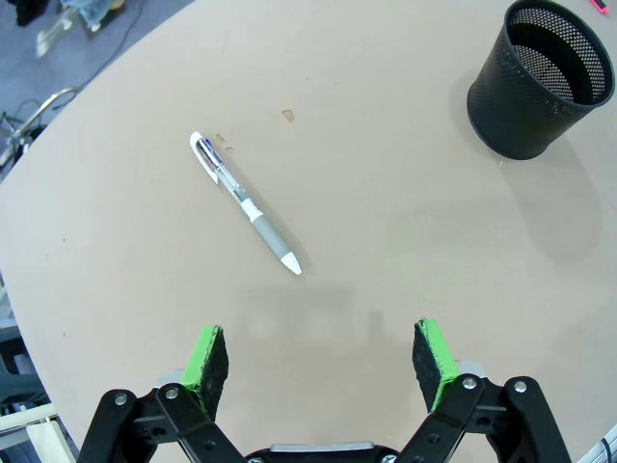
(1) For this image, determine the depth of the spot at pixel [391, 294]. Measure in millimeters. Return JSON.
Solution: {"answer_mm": 238}
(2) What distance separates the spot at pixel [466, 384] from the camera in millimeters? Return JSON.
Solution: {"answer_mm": 94}
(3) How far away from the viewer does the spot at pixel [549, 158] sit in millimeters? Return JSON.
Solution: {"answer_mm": 231}
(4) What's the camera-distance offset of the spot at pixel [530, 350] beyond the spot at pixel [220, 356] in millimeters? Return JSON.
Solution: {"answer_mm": 86}
